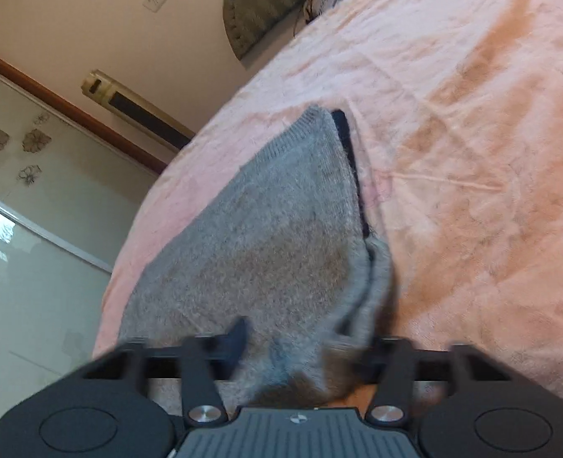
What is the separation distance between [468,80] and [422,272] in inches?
5.36

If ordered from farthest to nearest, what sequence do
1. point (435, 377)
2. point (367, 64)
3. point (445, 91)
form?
point (367, 64) → point (445, 91) → point (435, 377)

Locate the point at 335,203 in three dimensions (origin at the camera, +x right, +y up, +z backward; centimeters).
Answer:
(3.4, 1.6, -19.6)

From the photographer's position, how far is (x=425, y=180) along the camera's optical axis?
6.27 inches

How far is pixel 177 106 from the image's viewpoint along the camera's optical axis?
1.43 metres

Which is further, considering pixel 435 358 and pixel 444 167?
pixel 444 167

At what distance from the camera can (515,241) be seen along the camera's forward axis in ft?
0.34

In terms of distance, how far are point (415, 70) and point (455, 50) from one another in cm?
4.0

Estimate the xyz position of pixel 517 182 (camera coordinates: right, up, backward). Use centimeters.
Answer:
(10.9, 2.4, -11.3)

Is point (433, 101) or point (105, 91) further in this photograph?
point (105, 91)

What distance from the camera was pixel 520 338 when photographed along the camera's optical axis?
0.09m

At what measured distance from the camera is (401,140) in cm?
19.0

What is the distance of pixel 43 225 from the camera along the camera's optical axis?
94.1 cm

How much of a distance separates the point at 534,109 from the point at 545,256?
0.282 feet

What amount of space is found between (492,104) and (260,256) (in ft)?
0.62

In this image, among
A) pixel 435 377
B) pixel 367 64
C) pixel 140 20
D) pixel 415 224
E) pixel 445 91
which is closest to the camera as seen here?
pixel 435 377

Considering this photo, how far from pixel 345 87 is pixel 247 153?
6.75 inches

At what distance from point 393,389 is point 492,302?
0.233 feet

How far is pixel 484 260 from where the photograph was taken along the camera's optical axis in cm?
11.2

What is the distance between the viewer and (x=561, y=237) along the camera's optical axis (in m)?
0.09

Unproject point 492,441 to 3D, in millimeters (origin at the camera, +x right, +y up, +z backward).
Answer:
(40, -40, -38)

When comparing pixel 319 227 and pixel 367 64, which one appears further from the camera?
pixel 367 64

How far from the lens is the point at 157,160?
1.63 m
